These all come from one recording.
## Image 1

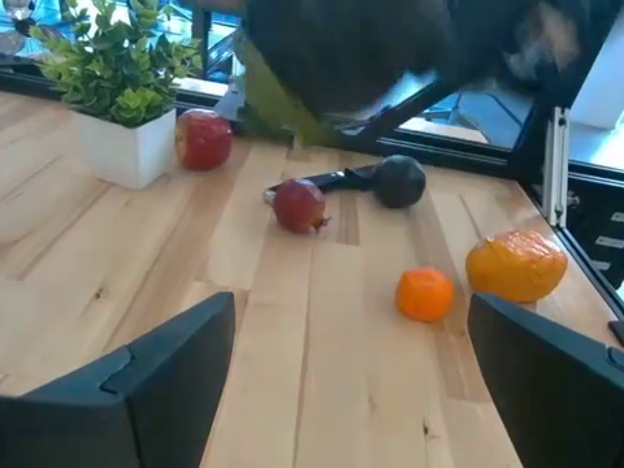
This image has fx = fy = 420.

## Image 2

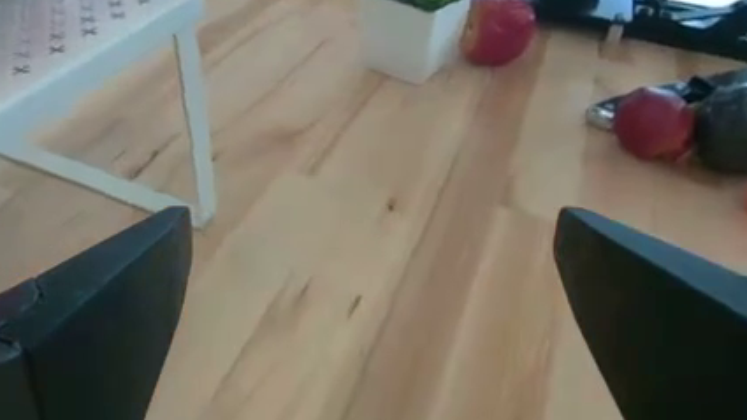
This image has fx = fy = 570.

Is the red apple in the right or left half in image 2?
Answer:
right
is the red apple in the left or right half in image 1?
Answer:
left
